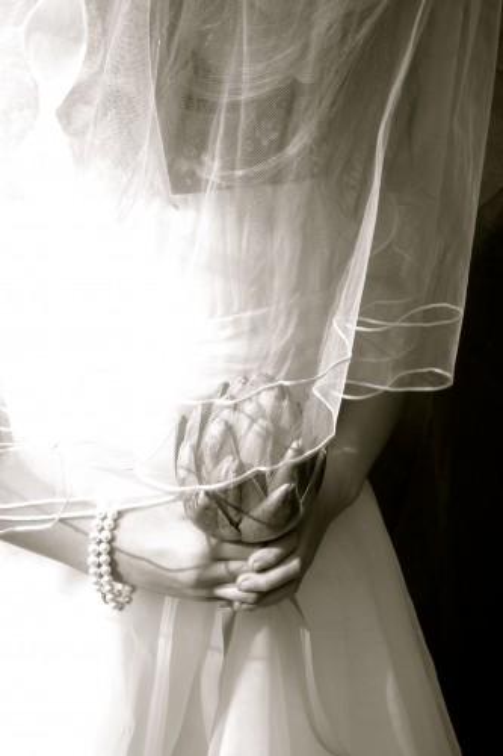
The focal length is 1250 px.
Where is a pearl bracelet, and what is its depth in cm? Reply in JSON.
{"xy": [104, 561], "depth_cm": 88.8}
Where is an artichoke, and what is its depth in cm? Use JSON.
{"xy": [245, 451], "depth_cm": 81.3}
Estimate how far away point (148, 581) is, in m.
0.894
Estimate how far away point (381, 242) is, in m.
0.856
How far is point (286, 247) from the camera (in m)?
0.820
